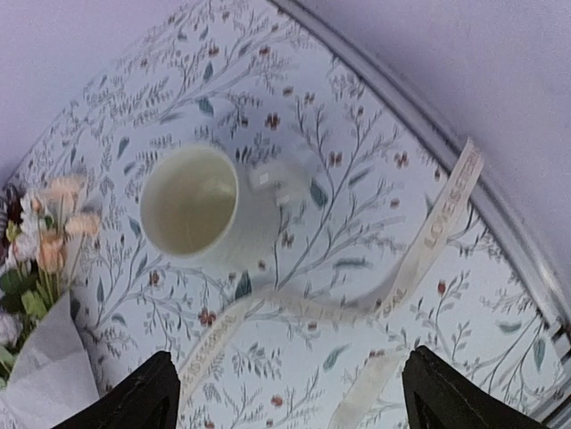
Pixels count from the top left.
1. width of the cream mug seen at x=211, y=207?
0.075 m
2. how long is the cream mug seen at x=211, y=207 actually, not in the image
0.118 m
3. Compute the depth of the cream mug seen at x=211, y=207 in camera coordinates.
0.289 m
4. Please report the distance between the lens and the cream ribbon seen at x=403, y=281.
0.240 m
